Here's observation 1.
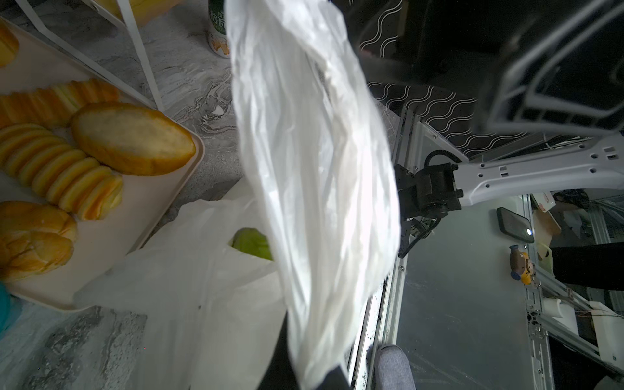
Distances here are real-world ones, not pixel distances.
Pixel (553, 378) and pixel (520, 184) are 58.2 centimetres apart.
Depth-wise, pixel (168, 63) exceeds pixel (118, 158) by 11.4 centimetres.
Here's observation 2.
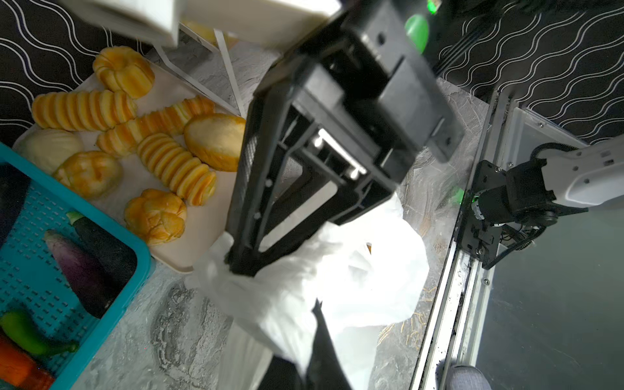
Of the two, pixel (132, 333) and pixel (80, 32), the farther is pixel (80, 32).
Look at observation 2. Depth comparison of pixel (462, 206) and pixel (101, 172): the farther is pixel (462, 206).
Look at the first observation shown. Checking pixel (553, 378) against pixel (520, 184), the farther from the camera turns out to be pixel (553, 378).
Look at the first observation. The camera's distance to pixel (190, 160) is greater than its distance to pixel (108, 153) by 7.4 centimetres.
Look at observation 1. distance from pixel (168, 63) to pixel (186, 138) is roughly 16.9 centimetres
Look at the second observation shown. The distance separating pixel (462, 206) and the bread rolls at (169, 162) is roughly 55.8 centimetres.
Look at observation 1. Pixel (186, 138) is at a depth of 34.6 centimetres.
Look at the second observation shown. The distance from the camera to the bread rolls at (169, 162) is 36.2 centimetres.
